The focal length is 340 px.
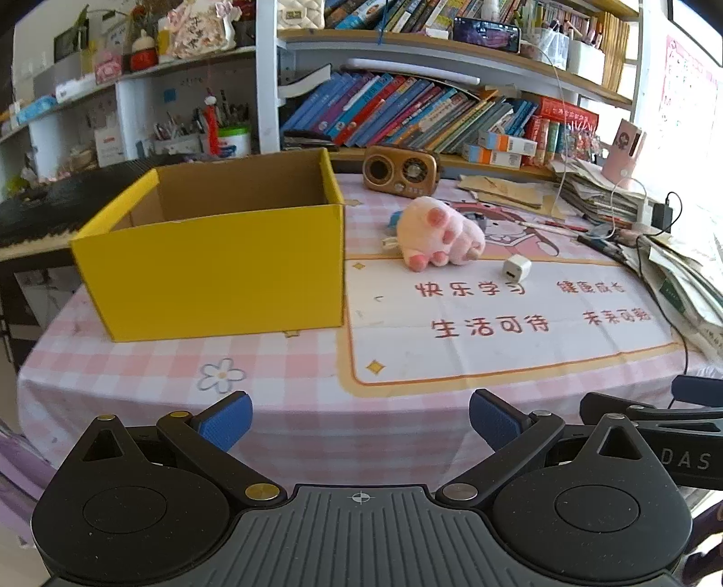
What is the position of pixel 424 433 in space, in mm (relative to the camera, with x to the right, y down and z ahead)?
(50, 98, 259)

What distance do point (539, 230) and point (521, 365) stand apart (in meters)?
0.35

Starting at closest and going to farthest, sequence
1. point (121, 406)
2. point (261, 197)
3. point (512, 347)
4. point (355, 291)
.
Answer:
point (121, 406)
point (512, 347)
point (355, 291)
point (261, 197)

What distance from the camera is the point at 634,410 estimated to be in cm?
10.1

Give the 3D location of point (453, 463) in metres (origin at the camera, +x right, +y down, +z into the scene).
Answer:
(0.087, 0.146, 0.295)

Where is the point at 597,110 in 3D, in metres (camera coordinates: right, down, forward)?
(0.784, -0.674, 0.770)

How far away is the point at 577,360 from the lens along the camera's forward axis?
0.29 metres

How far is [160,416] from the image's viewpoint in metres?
0.24

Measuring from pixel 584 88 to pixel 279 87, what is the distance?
75.6cm

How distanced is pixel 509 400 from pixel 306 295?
190 millimetres

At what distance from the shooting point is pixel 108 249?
214 millimetres

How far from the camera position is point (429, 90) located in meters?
0.66

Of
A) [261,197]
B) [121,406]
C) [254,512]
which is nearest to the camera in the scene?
[254,512]

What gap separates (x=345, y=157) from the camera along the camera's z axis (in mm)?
702

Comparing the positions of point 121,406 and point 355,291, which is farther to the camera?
point 355,291

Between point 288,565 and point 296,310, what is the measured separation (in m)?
0.25

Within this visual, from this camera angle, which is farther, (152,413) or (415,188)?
(415,188)

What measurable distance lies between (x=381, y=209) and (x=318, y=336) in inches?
12.22

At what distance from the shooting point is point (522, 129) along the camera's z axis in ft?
2.34

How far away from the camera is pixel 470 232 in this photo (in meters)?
0.37

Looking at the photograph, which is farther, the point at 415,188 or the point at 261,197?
the point at 415,188

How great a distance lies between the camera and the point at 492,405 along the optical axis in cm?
11.6

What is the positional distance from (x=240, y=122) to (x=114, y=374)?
2.571 ft
